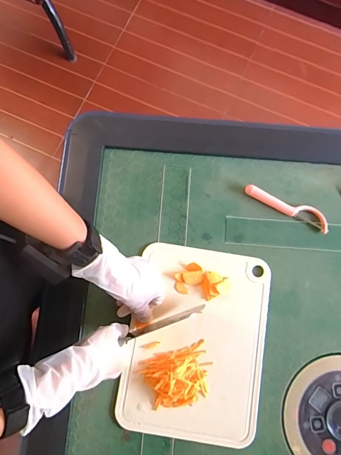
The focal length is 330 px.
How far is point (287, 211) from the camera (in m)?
0.568
